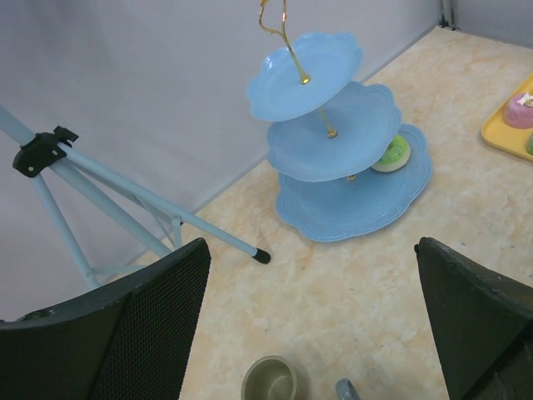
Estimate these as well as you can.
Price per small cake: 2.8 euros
Which one is less deep in the scene, the light-blue cake stand at (346, 142) or the small grey mug at (271, 382)? small grey mug
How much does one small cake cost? 2.8 euros
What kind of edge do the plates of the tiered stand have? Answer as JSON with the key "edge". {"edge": "scalloped"}
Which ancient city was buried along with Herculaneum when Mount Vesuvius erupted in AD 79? Pompeii was buried by the eruption of Mount Vesuvius in AD 79.
Planning a pinch grasp on the light-blue cake stand at (346, 142): how wide is it? [inches] Just the number. 7.4
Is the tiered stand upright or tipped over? Upright
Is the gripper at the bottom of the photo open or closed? Open
length the light-blue cake stand at (346, 142) please
[inches] Just the number. 11.1
